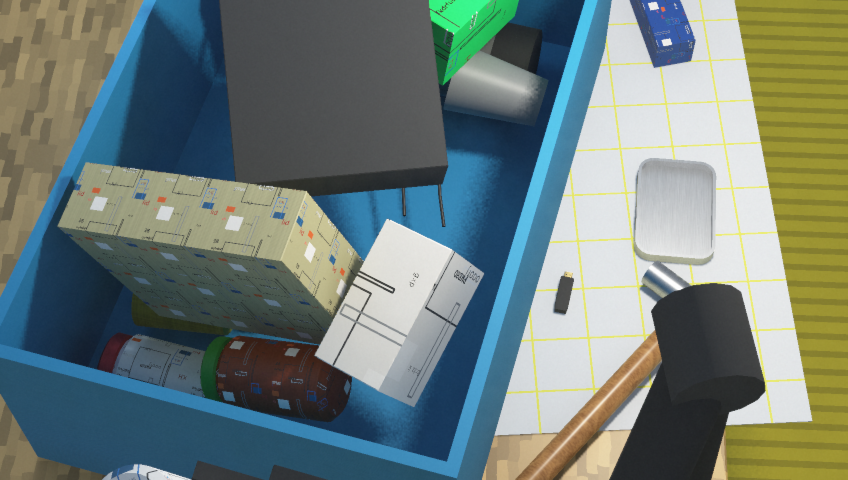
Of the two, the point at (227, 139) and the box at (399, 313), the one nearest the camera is the box at (399, 313).
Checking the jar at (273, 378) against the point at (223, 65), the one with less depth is the jar at (273, 378).
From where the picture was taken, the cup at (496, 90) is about 1.49m away.
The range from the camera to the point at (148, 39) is 1.41m.
